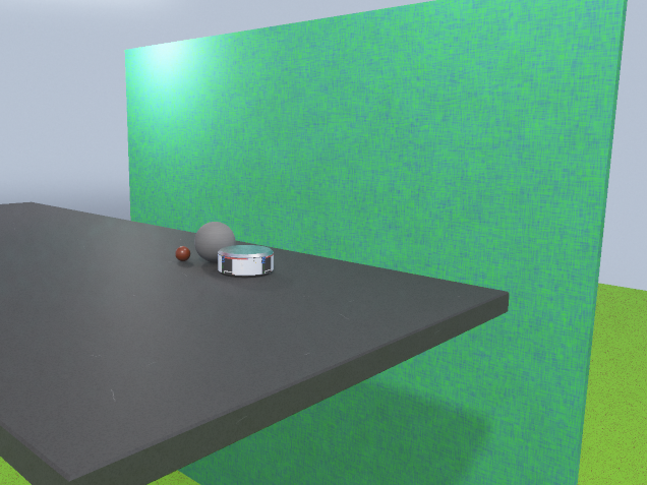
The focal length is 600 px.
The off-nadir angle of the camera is 80 degrees.
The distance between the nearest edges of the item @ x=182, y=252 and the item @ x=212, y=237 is 1 cm.
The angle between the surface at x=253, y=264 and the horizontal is 90 degrees.
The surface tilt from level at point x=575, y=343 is 90 degrees.
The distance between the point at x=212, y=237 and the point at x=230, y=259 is 9 cm.
